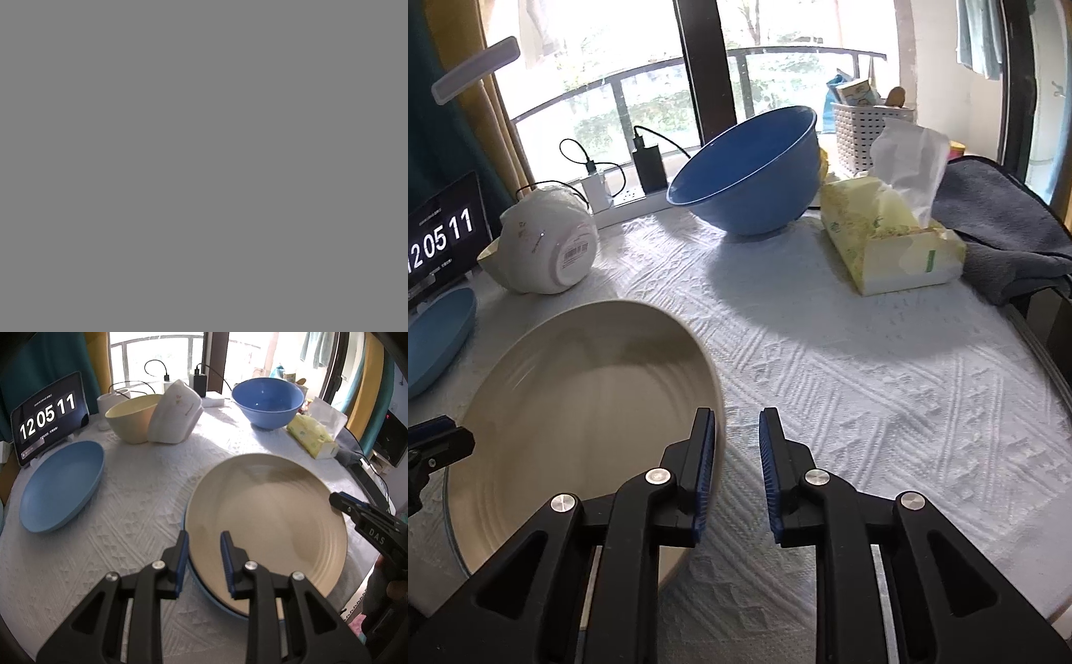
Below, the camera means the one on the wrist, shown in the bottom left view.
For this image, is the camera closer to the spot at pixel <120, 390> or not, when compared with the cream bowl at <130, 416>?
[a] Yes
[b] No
[b]
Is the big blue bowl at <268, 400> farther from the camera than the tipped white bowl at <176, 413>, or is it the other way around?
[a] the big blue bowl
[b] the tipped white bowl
[a]
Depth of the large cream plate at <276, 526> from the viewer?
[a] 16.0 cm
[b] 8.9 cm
[a]
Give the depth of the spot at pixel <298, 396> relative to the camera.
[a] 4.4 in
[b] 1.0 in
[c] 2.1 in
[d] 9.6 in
[d]
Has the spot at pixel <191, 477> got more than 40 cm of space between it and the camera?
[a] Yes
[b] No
[b]
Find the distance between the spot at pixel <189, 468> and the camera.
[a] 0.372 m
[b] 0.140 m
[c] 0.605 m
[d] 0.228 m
[d]
